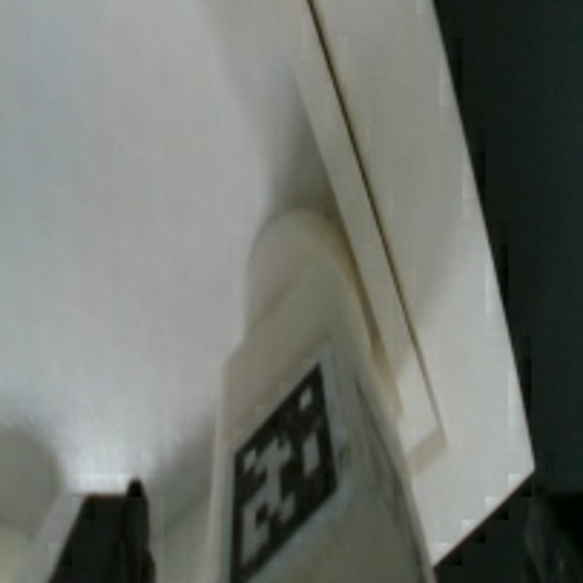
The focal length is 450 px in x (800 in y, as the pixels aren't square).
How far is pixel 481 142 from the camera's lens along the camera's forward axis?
0.131m

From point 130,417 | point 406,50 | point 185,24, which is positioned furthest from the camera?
point 130,417

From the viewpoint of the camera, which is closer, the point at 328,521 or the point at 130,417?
the point at 328,521

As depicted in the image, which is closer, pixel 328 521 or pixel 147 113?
pixel 328 521

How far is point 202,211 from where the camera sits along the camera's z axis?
0.129 metres

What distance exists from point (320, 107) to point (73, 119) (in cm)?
6.7

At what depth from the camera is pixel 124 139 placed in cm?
12.3

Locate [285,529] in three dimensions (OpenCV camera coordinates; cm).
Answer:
(-0.1, 2.1, 7.2)

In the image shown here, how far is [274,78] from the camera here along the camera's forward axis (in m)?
0.121

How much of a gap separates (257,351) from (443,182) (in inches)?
1.88

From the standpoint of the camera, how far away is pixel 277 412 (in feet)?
0.289

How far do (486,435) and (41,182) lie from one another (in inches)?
4.96

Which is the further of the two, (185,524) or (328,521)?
(185,524)

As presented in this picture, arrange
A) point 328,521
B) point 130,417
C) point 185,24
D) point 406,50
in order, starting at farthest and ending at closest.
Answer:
point 130,417, point 185,24, point 406,50, point 328,521

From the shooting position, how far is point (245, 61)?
0.120 m

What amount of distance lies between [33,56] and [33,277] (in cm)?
3.5

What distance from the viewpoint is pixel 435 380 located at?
0.384 feet

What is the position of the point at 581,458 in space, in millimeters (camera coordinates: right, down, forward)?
(106, 34, 164)

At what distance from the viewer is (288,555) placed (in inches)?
2.72

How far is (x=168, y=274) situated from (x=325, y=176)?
48mm

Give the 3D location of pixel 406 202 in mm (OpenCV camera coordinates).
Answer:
(26, -11, 103)

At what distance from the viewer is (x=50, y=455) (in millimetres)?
145

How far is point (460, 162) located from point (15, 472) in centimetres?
14.1
